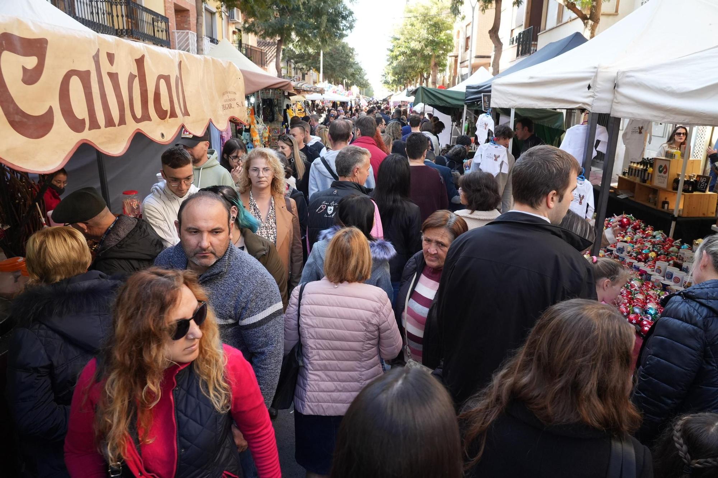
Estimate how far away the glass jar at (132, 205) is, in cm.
400.8
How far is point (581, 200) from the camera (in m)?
4.152
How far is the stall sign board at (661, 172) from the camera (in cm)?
555.1
